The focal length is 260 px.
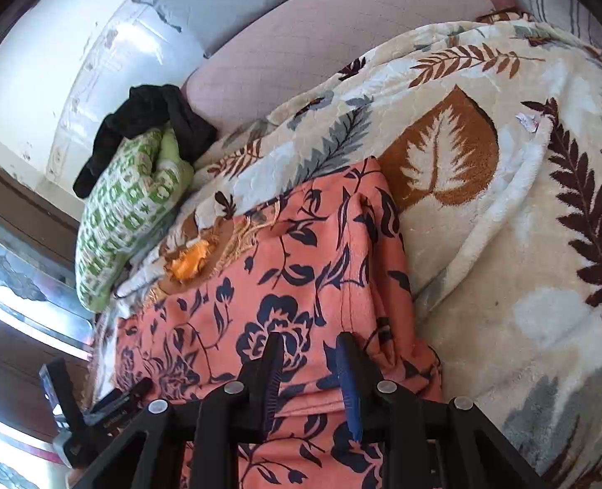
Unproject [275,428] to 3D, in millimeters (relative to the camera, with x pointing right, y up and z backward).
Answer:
(-18, -118, -134)

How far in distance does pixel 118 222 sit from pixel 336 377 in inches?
19.80

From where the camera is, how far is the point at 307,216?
209 mm

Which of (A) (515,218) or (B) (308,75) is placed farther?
(B) (308,75)

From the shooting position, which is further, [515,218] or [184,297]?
[184,297]

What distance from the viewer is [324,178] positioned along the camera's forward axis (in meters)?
0.227

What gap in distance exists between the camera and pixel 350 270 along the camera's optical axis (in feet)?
0.450

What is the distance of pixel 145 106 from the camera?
17.03 inches

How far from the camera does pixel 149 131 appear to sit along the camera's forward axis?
1.584 feet

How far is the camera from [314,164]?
0.278 meters

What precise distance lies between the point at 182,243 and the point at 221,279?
20.3cm

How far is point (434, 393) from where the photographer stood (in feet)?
0.314

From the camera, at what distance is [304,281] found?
0.171m

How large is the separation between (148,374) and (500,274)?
36.1 cm

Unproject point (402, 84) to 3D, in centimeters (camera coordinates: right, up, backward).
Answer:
(12.8, 21.3, -26.5)

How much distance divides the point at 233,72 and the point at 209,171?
0.657ft

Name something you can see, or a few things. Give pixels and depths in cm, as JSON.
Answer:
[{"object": "garment", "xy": [303, 269], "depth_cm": 17.5}, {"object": "green pillow", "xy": [128, 211], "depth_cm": 41.2}]

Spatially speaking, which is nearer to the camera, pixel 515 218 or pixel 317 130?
pixel 515 218
